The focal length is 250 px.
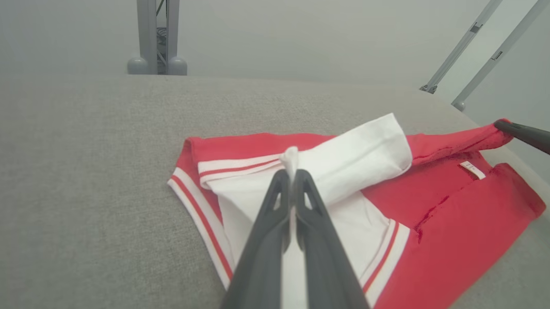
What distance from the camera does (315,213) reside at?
0.081m

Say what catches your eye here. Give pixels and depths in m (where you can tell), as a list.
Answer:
- grey metal post (150, 18): 0.491 m
- sleeve cloth (290, 155)

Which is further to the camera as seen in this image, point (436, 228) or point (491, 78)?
point (491, 78)

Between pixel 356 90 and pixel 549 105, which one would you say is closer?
pixel 356 90

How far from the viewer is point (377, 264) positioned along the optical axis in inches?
6.48

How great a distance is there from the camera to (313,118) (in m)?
0.314

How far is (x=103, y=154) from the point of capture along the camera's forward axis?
0.628 feet

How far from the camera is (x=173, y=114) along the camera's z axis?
0.248 m

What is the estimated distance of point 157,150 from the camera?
208 millimetres

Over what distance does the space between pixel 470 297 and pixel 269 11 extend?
0.608 meters

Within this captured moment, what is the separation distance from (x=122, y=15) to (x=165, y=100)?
1.061 ft

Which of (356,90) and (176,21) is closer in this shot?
(356,90)

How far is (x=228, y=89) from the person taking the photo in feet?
1.039

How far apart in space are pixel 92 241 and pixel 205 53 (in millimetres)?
521

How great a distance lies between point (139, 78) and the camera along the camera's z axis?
0.287 metres

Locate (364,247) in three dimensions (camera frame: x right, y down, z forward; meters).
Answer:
(0.064, 0.068, 0.175)

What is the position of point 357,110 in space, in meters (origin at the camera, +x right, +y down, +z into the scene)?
(0.122, -0.065, 0.363)
